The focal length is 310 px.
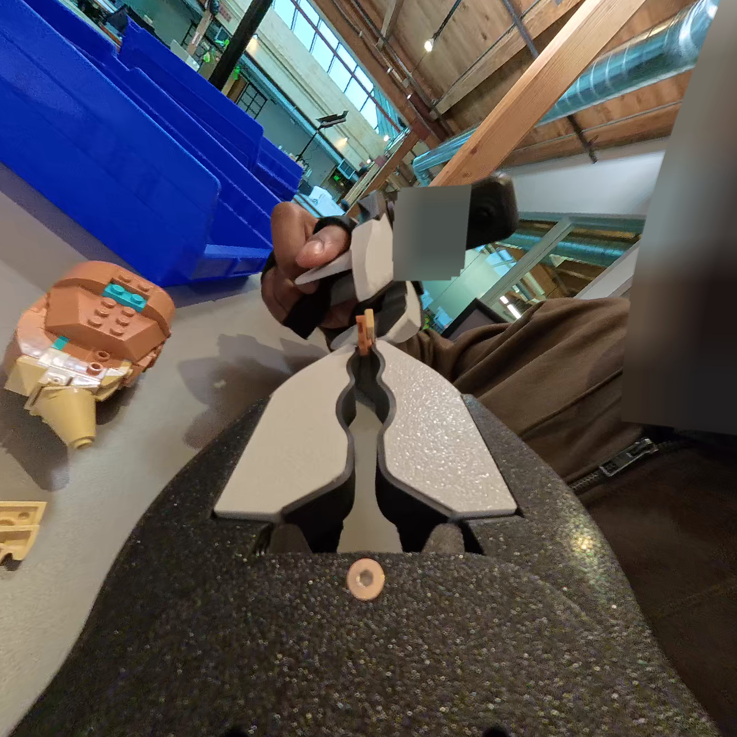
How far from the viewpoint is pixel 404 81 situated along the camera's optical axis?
472.6 centimetres

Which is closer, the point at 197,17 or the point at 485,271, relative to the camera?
the point at 485,271

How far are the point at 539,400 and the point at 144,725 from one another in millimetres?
311

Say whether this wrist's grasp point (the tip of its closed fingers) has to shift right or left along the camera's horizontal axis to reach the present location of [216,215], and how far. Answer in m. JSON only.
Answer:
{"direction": "left", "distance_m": 0.200}

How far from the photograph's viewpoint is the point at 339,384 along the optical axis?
0.10m

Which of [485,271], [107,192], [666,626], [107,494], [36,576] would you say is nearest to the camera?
[36,576]

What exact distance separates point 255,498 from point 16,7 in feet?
1.10

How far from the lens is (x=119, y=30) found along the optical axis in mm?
3707

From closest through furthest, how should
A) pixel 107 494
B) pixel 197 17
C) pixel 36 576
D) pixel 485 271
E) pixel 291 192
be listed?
1. pixel 36 576
2. pixel 107 494
3. pixel 291 192
4. pixel 485 271
5. pixel 197 17

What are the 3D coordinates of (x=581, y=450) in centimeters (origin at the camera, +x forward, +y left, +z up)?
(23.0, -15.8, -6.1)

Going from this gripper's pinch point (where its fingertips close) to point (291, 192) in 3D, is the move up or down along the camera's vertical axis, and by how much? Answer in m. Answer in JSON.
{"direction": "up", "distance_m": 0.397}

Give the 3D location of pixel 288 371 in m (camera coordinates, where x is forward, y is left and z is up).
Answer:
(0.312, 0.081, -0.003)

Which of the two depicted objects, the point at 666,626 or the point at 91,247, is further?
the point at 91,247

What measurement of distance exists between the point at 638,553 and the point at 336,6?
6654 mm

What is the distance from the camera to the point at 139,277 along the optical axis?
0.16 meters

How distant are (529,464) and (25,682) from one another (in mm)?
145

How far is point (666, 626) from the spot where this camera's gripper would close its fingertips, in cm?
19.7

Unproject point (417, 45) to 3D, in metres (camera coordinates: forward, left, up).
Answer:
(4.173, -0.666, 4.364)

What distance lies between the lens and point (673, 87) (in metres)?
2.36

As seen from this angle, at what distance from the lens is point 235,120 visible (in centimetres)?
53.4

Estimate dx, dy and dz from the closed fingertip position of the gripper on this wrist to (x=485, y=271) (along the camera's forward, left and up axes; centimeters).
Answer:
(391.2, -153.4, 125.7)

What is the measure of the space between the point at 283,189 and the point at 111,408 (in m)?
0.67

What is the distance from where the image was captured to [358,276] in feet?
0.49

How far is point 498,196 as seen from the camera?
21.6 centimetres

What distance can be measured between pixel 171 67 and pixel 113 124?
489mm

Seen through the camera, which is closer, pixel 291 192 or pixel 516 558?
pixel 516 558

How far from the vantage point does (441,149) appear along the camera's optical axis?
448.3 centimetres
